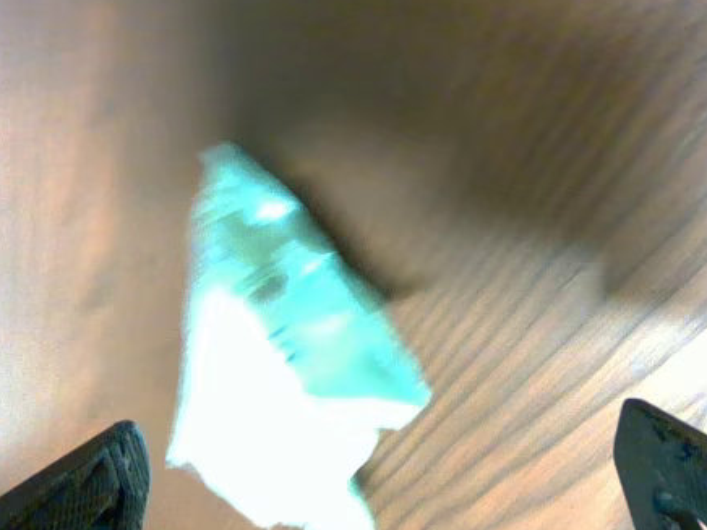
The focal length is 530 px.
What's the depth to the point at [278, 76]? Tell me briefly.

Close to 13.1 centimetres.

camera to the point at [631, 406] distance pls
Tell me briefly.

Depth: 9.0 centimetres.

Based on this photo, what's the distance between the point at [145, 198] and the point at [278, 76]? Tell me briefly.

About 7.1 centimetres apart.

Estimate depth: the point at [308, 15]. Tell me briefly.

Around 12.0 centimetres.

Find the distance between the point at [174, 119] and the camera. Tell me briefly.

Approximately 15.3 centimetres.

